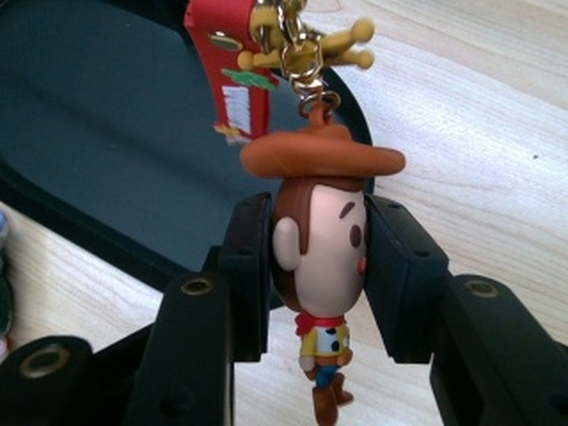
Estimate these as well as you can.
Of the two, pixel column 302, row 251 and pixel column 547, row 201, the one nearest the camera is pixel column 302, row 251.
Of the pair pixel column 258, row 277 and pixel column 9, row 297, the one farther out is pixel column 9, row 297.
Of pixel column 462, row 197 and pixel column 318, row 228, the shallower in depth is pixel column 318, row 228.
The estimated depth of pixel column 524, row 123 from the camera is 8.5 inches.
